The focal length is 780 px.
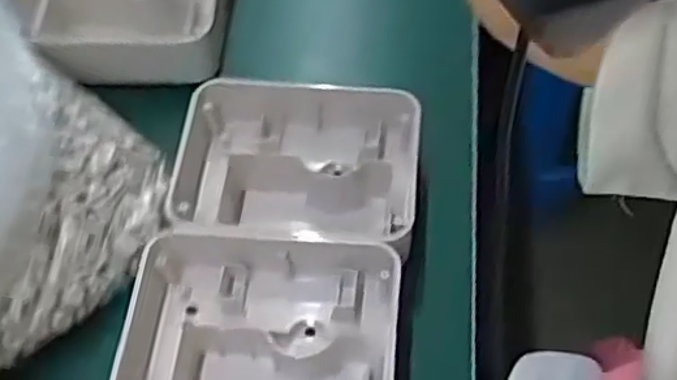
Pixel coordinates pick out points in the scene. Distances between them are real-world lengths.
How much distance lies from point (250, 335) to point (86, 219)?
101 millimetres

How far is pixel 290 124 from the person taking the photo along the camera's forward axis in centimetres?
46.5

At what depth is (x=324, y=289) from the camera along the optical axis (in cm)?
41.1

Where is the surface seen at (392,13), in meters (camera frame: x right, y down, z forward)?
(0.043, -0.140, 0.620)

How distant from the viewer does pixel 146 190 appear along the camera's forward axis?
1.386 ft

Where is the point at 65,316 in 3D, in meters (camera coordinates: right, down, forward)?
(-0.133, 0.062, 0.389)

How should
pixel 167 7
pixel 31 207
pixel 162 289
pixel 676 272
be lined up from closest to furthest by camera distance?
pixel 676 272
pixel 31 207
pixel 162 289
pixel 167 7

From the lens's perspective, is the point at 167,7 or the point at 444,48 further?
the point at 444,48

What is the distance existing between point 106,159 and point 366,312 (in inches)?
6.17

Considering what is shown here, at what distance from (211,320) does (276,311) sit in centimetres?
3.4

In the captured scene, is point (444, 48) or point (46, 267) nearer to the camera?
point (46, 267)

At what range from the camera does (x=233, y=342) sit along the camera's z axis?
400mm

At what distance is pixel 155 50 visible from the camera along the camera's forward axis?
0.464m

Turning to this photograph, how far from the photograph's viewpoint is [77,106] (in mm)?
427

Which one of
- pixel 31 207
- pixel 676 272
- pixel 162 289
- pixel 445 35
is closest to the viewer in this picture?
pixel 676 272

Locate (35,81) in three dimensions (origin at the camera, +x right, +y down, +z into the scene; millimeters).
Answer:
(-158, -57, 418)

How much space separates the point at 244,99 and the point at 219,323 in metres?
0.142

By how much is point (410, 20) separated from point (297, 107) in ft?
0.621

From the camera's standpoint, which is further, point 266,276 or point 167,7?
point 167,7

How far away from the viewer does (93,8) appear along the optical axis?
49.5 centimetres

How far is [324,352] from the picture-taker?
0.396m

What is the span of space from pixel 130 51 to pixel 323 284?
0.181 metres

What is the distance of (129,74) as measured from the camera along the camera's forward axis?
1.582ft
